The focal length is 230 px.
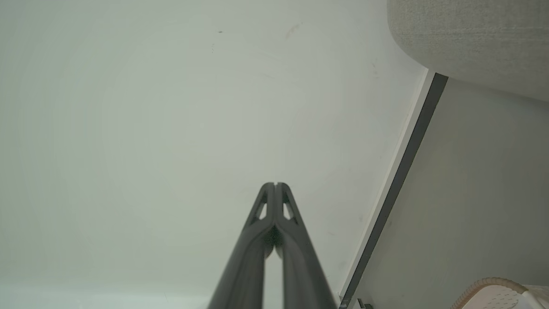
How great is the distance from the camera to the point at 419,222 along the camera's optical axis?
24.37 inches

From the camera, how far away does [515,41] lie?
0.149 meters

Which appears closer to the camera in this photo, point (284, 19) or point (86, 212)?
point (284, 19)

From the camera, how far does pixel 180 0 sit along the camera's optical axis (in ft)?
1.526

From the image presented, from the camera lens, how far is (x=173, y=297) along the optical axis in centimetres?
89.1

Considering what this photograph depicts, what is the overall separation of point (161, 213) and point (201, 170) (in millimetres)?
209

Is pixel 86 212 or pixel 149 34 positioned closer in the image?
pixel 149 34

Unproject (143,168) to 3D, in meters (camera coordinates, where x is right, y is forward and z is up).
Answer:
(-0.366, 0.630, -0.040)

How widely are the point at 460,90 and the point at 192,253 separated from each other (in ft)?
3.024

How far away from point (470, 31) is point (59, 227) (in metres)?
1.052

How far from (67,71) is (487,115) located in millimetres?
920

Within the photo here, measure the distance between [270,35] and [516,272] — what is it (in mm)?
660

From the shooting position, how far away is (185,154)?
2.033 ft

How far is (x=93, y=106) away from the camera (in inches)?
21.39

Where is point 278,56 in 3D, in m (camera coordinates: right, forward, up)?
(0.008, 0.525, 0.226)

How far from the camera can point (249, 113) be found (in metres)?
0.581

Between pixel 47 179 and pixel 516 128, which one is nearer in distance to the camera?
pixel 516 128

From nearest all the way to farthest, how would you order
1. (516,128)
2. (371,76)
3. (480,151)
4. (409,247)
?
(516,128), (480,151), (371,76), (409,247)

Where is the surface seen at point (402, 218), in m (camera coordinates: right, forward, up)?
(0.396, 0.688, -0.199)

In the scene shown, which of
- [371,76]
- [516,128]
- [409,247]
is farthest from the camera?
[409,247]

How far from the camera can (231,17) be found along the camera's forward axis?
19.10 inches

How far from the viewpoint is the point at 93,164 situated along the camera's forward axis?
61.4 cm

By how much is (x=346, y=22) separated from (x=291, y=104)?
0.220 m
